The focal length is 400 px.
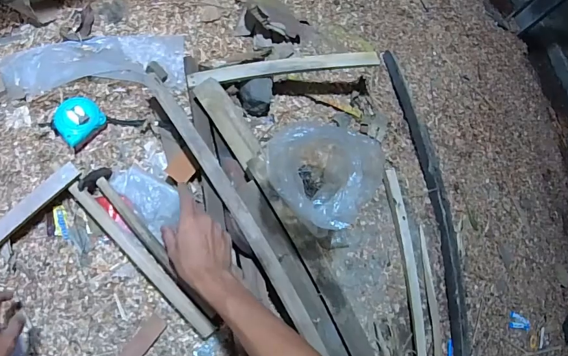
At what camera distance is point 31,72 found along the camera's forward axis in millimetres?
591

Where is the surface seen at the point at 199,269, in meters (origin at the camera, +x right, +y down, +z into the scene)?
(-0.102, 0.111, 0.472)

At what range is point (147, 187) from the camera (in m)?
0.581

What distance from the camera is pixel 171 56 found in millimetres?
695

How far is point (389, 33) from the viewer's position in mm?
922

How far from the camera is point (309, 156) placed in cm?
72.0

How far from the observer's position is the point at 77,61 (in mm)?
618

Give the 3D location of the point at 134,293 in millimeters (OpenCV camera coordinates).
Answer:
(-218, 170, 544)

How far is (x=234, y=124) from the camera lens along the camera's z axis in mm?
619

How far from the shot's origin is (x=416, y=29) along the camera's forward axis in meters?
0.967

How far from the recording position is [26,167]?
53.8 centimetres

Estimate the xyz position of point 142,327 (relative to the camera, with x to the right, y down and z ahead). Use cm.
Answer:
(-20.2, 21.8, 53.1)
